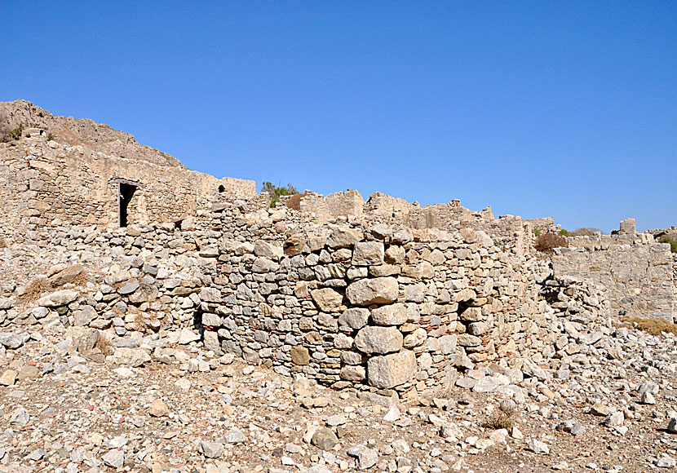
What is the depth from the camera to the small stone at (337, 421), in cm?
500.8
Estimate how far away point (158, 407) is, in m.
4.922
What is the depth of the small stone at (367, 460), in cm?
435.9
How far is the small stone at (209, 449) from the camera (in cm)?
431.2
